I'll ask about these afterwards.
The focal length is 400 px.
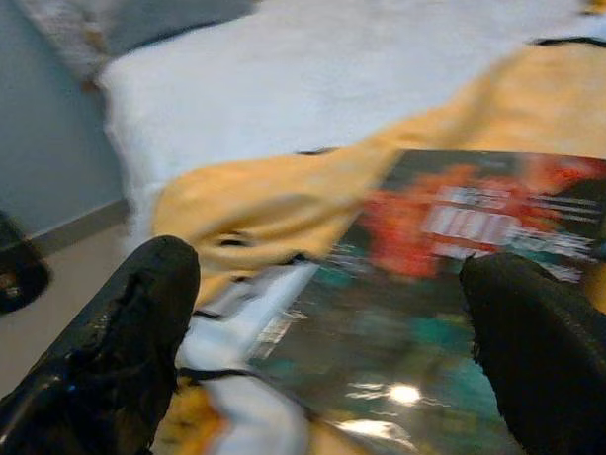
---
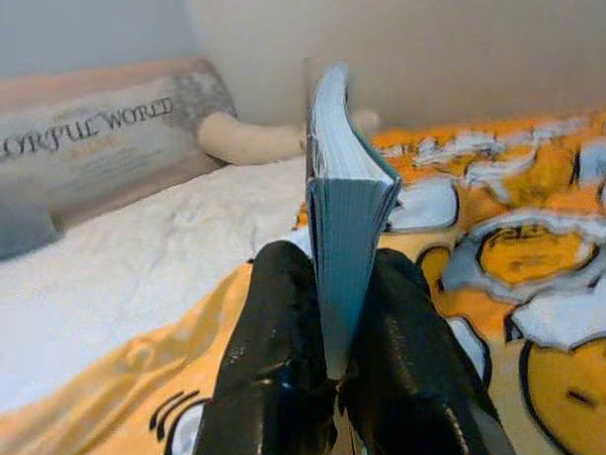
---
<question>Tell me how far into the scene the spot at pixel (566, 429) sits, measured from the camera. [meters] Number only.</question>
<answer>0.226</answer>
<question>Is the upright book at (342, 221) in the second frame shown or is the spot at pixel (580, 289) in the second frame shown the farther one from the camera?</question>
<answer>spot at pixel (580, 289) in the second frame shown</answer>
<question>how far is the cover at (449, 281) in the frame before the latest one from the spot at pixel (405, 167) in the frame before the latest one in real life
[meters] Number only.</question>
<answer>0.108</answer>
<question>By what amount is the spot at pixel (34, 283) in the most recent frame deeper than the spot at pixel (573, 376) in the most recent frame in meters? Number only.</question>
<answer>0.541</answer>
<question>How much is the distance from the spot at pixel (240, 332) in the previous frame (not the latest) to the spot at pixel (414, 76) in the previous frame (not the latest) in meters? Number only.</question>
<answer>0.416</answer>
